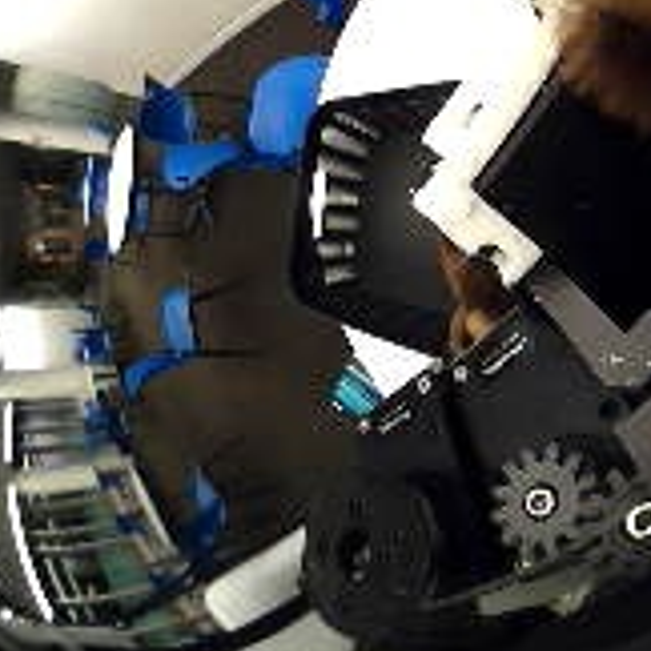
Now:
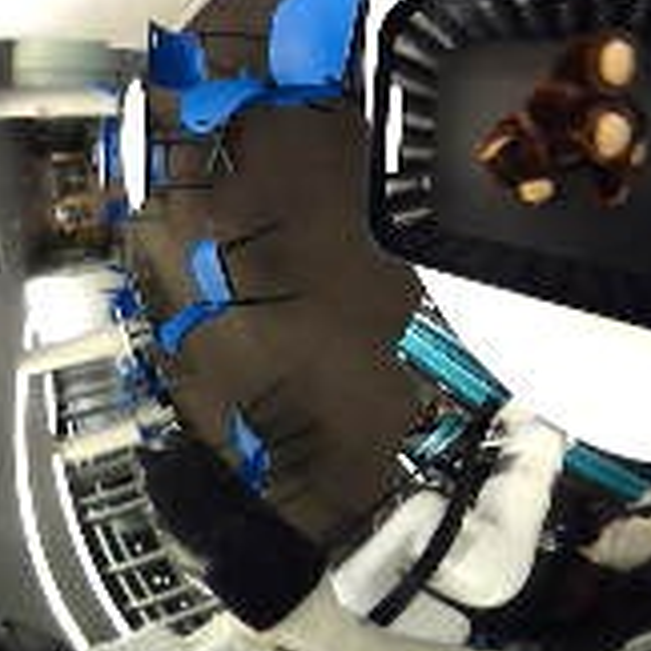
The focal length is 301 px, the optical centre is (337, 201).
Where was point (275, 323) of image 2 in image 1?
[239, 379]
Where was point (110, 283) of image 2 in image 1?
[80, 322]
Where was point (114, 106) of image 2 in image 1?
[106, 147]
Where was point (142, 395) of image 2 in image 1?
[102, 440]
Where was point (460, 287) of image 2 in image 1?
[378, 347]
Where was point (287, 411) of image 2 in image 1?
[246, 469]
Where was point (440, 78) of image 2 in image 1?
[371, 164]
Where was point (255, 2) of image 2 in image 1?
[249, 66]
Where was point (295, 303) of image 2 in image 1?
[260, 360]
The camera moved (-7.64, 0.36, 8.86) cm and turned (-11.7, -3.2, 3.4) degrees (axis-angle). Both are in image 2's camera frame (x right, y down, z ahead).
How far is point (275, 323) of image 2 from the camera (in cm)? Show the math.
Match in image 1: (239, 379)
Lens distortion: too large to triangulate
Estimated depth ≈ 219.6 cm
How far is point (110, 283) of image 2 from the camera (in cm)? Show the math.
Match in image 1: (80, 322)
Lens distortion: too large to triangulate
Estimated depth ≈ 581.7 cm
